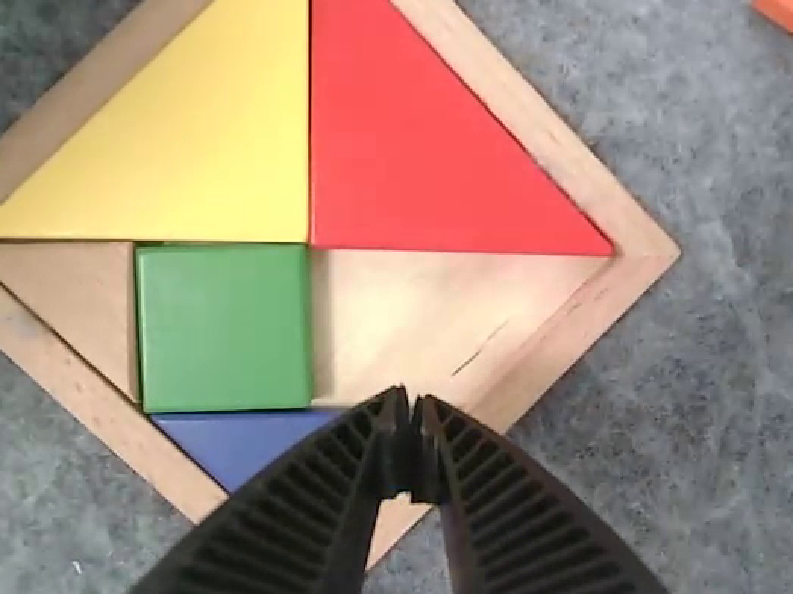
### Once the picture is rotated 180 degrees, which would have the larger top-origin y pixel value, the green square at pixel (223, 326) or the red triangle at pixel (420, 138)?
The red triangle.

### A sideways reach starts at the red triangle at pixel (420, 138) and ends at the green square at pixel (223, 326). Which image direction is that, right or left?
Left.

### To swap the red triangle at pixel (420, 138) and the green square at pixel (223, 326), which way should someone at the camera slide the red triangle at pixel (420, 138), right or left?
Left.

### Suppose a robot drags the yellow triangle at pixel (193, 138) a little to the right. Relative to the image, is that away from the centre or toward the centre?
Toward the centre.

